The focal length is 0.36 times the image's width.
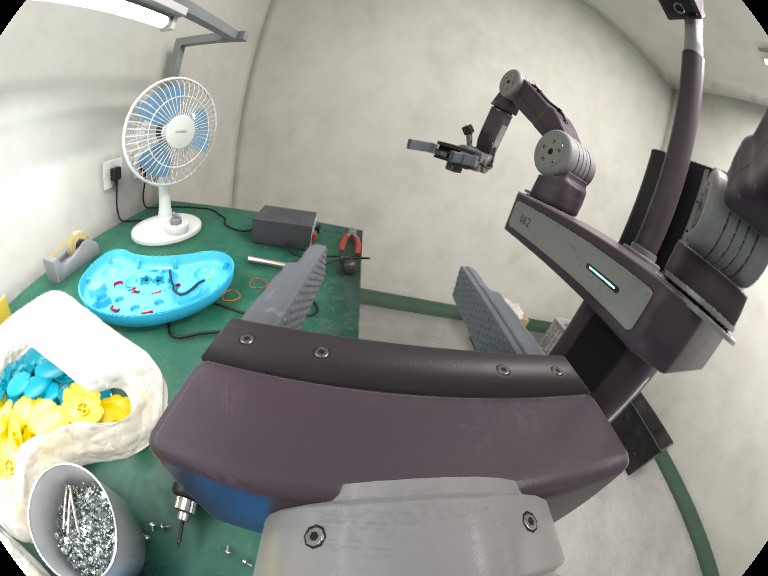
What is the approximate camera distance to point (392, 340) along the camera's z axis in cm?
162.0

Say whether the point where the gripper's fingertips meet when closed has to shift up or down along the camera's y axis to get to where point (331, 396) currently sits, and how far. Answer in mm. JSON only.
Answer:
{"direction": "down", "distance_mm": 34}

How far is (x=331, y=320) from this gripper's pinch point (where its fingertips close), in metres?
0.300

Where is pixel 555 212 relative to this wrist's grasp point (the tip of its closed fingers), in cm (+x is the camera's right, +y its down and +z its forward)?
(25.8, -10.5, 17.4)

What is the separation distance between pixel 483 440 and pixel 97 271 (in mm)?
658

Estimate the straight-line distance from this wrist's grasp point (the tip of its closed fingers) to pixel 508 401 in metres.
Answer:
0.134

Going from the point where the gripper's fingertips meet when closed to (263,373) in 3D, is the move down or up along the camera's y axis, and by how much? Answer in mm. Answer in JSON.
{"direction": "down", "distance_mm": 31}

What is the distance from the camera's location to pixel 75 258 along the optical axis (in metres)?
0.325

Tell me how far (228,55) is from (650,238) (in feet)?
5.240

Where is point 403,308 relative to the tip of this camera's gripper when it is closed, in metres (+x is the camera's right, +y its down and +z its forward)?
(0.129, 0.152, 1.719)

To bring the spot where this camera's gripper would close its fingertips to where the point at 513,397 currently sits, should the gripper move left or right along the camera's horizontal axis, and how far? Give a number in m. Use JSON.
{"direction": "right", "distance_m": 0.028}

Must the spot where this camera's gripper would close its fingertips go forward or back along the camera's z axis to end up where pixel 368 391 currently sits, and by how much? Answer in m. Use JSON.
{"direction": "back", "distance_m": 0.126}

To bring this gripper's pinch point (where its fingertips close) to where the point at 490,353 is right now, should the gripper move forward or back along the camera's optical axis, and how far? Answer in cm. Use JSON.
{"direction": "back", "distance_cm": 10.7}

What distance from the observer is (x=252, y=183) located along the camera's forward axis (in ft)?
4.609

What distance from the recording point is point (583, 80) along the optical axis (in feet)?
3.579

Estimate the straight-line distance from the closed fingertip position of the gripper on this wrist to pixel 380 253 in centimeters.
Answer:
151.9

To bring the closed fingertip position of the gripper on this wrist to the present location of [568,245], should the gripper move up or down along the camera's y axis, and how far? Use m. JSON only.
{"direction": "up", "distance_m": 0.048}

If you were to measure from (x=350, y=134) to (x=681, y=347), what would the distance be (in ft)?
5.014

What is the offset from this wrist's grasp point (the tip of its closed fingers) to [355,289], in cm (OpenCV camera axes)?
(-6.4, 1.4, 38.0)

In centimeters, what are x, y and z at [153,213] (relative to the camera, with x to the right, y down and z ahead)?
(-73.2, -23.7, 64.3)
